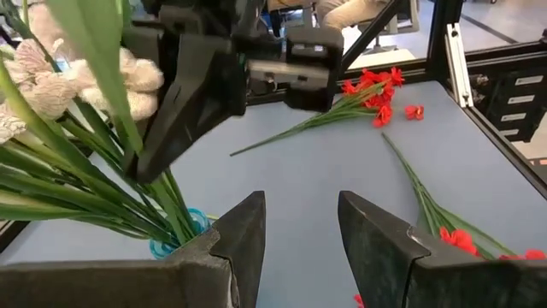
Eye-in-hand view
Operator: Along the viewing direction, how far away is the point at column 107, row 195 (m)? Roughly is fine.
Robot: The range from the camera to the point at column 107, row 195 is 0.16 m.
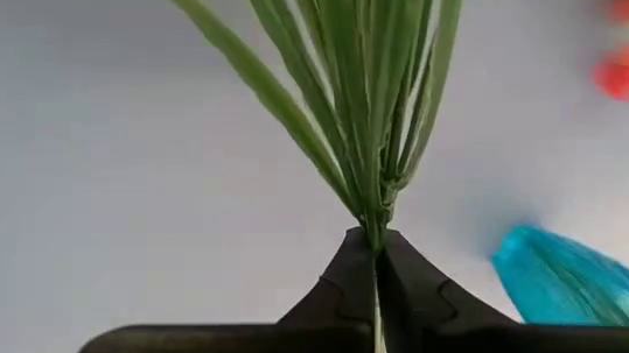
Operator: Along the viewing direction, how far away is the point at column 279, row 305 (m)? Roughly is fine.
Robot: The range from the camera to the point at column 279, row 305 is 0.24 m.
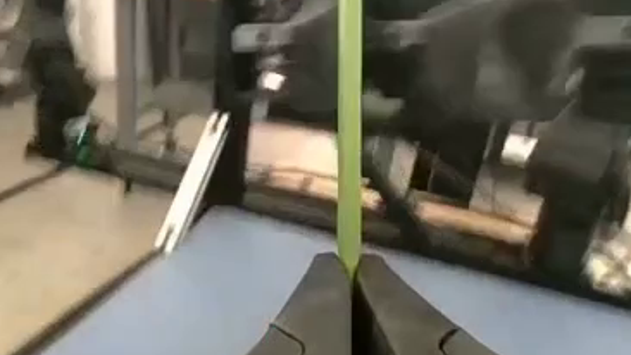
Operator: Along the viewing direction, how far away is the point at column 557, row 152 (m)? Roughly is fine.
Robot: The range from the camera to the point at column 557, row 152 is 0.52 m.
